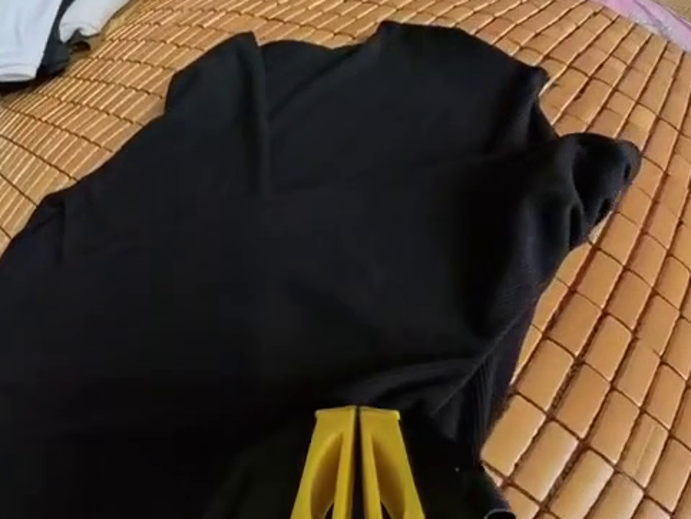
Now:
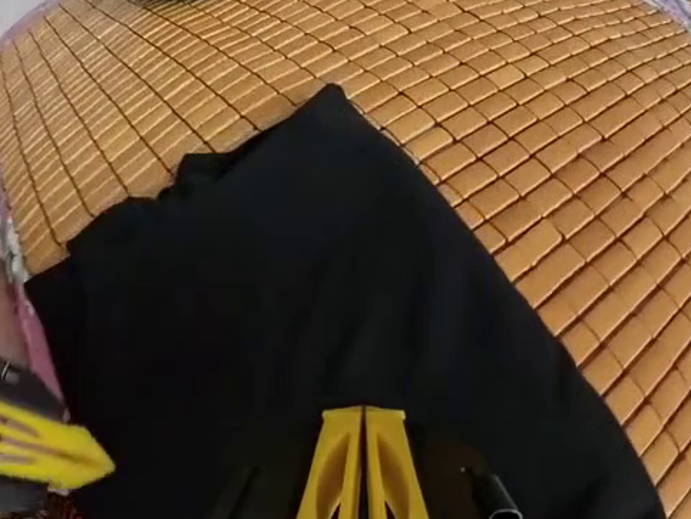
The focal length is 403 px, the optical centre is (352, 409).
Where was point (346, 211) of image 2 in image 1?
[147, 227]
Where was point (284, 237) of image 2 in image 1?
[97, 269]
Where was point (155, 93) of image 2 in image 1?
[6, 181]
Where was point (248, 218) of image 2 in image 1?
[69, 263]
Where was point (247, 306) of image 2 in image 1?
[71, 341]
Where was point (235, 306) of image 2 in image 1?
[62, 344]
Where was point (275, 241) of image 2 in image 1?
[90, 275]
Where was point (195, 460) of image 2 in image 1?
[49, 502]
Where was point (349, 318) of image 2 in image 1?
[152, 323]
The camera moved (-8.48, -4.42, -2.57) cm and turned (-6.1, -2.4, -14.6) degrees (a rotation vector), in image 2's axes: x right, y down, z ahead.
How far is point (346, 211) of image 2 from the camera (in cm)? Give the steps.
Match in image 1: (147, 227)
Lens distortion: too large to triangulate
Depth ≈ 24.7 cm
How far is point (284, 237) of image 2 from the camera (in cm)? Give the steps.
Match in image 1: (97, 269)
Lens distortion: too large to triangulate
Depth ≈ 24.9 cm
